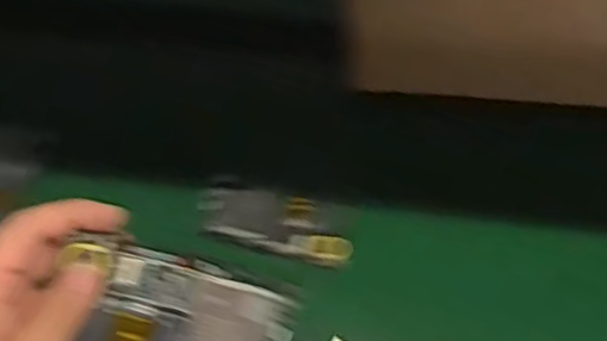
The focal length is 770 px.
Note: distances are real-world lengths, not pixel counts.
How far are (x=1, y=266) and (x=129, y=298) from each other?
0.070 meters

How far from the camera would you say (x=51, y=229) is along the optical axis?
0.368 m

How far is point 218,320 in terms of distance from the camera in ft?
1.323

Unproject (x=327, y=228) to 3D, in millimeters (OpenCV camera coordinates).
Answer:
(20, 52, 681)

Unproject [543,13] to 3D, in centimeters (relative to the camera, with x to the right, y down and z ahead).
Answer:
(25.0, -16.4, 84.3)

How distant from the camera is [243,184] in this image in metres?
0.681

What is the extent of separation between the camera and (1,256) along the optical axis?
0.352m

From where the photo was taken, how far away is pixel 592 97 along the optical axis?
78.6cm

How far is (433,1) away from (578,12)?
0.522 feet

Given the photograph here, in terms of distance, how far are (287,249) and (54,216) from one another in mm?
319

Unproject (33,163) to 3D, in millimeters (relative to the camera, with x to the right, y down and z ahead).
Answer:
(-239, -5, 665)

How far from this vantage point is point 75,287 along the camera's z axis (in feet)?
1.220

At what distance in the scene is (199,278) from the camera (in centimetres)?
39.7

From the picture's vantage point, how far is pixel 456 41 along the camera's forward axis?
2.615ft

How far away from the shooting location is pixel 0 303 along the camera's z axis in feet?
1.153

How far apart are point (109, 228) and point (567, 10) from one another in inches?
24.90
